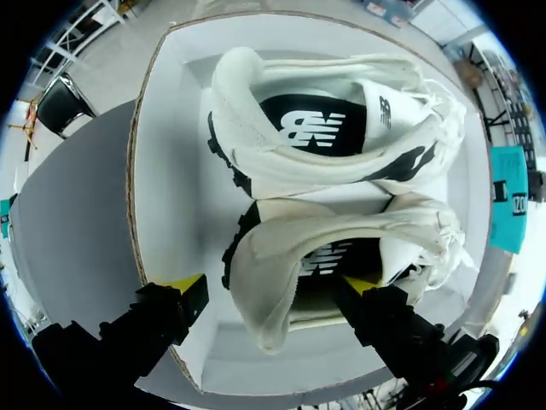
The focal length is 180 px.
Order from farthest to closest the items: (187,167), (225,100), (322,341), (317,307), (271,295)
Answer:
(322,341) > (187,167) > (317,307) > (271,295) > (225,100)

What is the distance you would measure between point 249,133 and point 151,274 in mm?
94

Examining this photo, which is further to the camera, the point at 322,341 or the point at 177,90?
the point at 322,341

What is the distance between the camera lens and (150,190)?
8.8cm

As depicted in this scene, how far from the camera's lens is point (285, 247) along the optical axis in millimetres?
99

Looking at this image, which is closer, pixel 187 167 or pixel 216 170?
pixel 187 167

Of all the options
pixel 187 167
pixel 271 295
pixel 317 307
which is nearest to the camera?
pixel 271 295

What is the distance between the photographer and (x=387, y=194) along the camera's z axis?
17.6cm

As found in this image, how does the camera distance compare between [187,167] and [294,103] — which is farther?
[187,167]

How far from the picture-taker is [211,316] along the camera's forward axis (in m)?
0.173

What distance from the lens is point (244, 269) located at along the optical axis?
102 millimetres

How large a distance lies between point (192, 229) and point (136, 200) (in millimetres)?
79

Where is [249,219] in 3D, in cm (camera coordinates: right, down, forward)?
(-2.3, 0.8, 16.5)

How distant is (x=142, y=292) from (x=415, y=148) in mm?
180

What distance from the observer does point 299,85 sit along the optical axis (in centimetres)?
10.8

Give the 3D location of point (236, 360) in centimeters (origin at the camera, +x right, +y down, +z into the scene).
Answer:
(-3.8, 15.4, 13.3)

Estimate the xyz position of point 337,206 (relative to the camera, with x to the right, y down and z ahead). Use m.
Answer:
(0.063, -0.004, 0.173)

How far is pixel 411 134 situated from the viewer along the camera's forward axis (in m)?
0.076

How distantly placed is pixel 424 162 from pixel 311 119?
0.115 m

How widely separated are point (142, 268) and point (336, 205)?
6.71 inches

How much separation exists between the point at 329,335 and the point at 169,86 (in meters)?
0.286

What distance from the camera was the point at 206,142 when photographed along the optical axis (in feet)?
0.523

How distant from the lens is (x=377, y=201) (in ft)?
0.579
